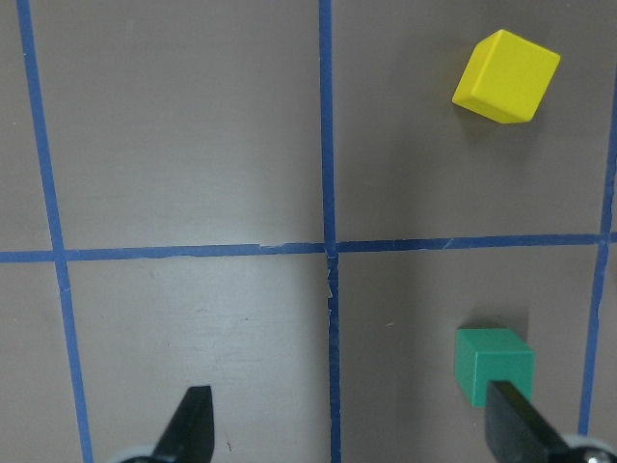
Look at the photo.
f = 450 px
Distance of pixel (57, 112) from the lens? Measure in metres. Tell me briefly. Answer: Roughly 0.366m from the viewpoint.
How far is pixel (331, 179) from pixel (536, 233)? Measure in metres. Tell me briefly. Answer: approx 0.186m
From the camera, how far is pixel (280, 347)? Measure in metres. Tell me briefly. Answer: Close to 0.408m.
